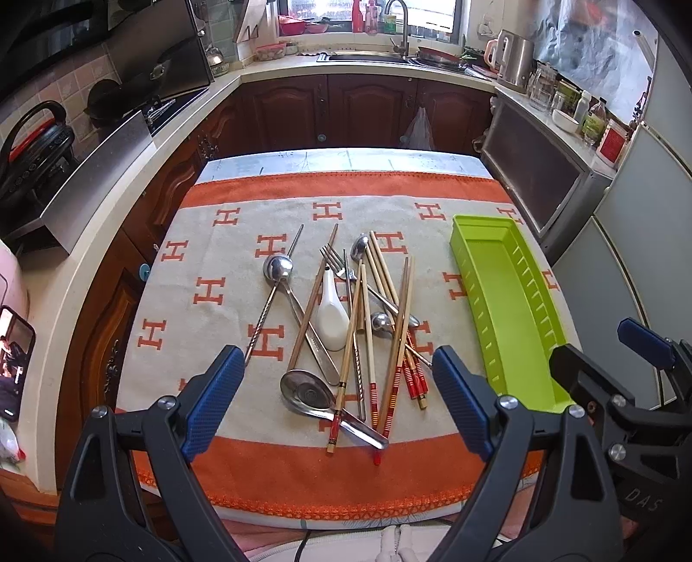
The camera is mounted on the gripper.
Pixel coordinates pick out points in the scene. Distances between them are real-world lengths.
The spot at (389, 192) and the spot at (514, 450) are 45.4 cm apart.
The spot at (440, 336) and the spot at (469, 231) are 17.9 cm apart.
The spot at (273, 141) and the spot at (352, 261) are 94.4 cm apart.
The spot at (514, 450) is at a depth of 4.9 cm.
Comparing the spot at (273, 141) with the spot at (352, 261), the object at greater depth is the spot at (273, 141).
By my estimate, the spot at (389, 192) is 45.8 cm from the camera.
